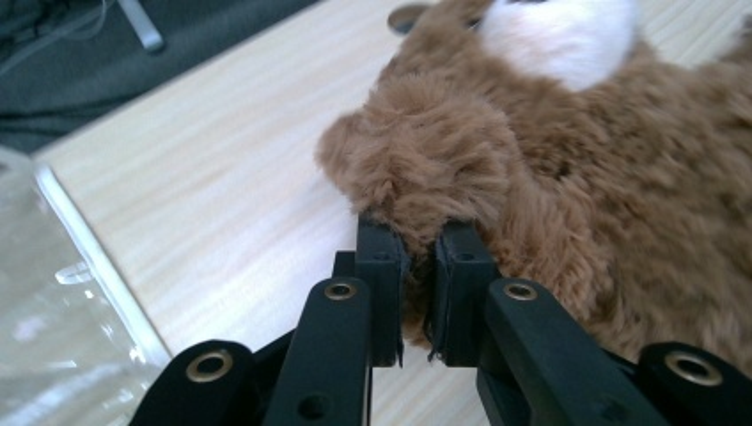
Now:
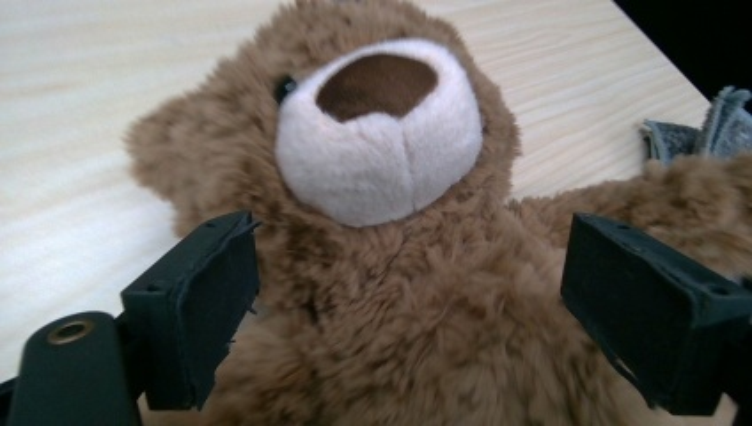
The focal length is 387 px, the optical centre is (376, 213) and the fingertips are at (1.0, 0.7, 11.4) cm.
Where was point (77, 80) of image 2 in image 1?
[228, 164]
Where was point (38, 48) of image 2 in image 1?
[193, 151]
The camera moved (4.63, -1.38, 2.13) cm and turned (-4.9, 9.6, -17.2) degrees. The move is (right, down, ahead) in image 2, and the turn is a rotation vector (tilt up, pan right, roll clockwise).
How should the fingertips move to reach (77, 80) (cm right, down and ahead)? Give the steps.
In image 1: (228, 164)
Lens distortion: small
Corrected for the turn = (228, 164) rotated by (4.9, -9.6, 17.2) degrees = (174, 68)
Shift in x = 174 − 77 = 97 px
Pixels from centre = 174 − 376 = -202 px
Depth = (focal length × move right − pixels from centre × move ahead) / shift = (387 × 4.63 − (-202) × 2.13) / 97 = (1791.81 − (-430.26)) / 97 = 2222.07 / 97 = 22.9 cm
Right of the camera ≈ -17.9 cm
Down from the camera ≈ -7.9 cm
From the fingertips = (right, down, depth) − fingertips = (-17.9, -7.9, 22.9) − (1.0, 0.7, 11.4) = (-18.9, -8.6, 11.5) cm
Between the fingers? no
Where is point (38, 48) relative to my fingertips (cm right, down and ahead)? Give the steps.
In image 1: (193, 151)
Lens distortion: small
Corrected for the turn = (193, 151) rotated by (4.9, -9.6, 17.2) degrees = (137, 40)
Shift in x = 137 − 38 = 99 px
Pixels from centre = 137 − 376 = -239 px
Depth = (focal length × move right − pixels from centre × move ahead) / shift = (387 × 4.63 − (-239) × 2.13) / 99 = (1791.81 − (-509.07)) / 99 = 2300.88 / 99 = 23.2 cm
Right of the camera ≈ -20.5 cm
Down from the camera ≈ -10.0 cm
From the fingertips = (right, down, depth) − fingertips = (-20.5, -10.0, 23.2) − (1.0, 0.7, 11.4) = (-21.5, -10.7, 11.8) cm
Between the fingers? no
